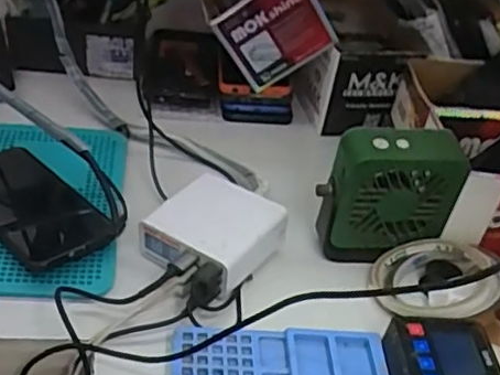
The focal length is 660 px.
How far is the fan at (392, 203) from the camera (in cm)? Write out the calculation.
Endpoints: (315, 191), (461, 191)
Real size ≈ 11.7 cm
Apparent size = 461 − 315 = 146 px
Depth = focal length × real size ÷ apparent size = 660 × 11.7 ÷ 146 = 52.9 cm
